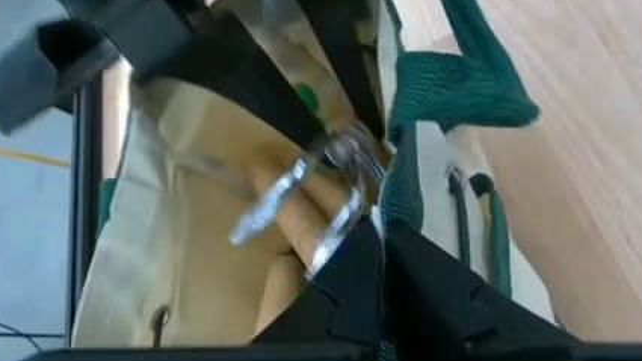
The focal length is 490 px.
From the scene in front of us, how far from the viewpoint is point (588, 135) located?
232 millimetres

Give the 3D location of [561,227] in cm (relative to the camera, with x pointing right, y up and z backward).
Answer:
(11.2, -2.2, -22.8)

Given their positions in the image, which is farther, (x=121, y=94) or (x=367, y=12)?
(x=121, y=94)

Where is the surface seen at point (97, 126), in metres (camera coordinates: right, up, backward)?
(-0.222, 0.054, -0.484)

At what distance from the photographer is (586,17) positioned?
248 mm

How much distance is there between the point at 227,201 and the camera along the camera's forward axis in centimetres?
20.8

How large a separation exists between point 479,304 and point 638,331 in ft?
0.579

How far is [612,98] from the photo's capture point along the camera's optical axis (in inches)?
9.07

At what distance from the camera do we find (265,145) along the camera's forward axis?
198 millimetres

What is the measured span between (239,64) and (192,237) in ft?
0.254

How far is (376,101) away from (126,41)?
85 mm

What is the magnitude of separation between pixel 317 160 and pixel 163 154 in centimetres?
6.0

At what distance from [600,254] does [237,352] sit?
22.2 cm

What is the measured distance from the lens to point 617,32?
23.8 centimetres

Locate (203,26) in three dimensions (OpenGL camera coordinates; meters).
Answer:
(-0.037, 0.049, -0.153)

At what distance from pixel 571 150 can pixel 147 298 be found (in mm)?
202

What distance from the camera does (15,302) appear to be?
208.8cm

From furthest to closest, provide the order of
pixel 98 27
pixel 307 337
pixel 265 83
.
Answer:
pixel 265 83, pixel 98 27, pixel 307 337

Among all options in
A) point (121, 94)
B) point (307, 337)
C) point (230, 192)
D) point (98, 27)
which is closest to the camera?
point (307, 337)

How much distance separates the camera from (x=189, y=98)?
181 millimetres

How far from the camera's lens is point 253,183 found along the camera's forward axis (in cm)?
20.7

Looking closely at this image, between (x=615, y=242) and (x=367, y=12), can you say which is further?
(x=615, y=242)

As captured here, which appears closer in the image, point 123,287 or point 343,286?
point 343,286
